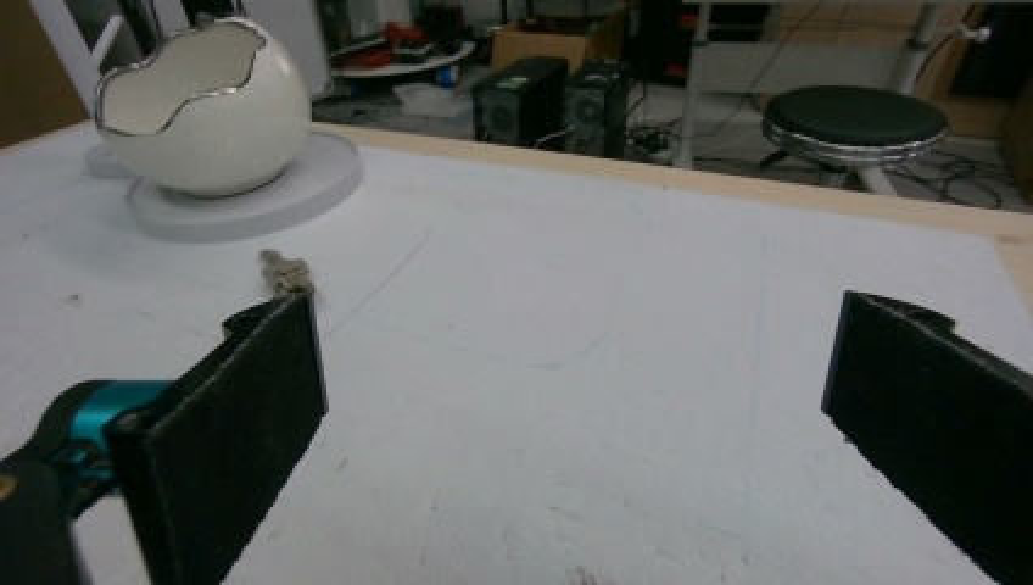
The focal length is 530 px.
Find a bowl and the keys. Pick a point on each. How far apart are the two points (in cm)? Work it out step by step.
Bowl: pixel (200, 108), depth: about 31.5 cm
Keys: pixel (283, 274), depth: about 29.9 cm
Difference in the image plane: about 11.5 cm
Depth difference = 31.5 - 29.9 = 1.6 cm
Total distance = sqrt(difference in the image plane^2 + depth difference^2) = sqrt(11.5^2 + 1.6^2) = 11.6 cm
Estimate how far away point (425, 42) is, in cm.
281.7
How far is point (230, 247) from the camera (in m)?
0.342
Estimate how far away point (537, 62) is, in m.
1.827
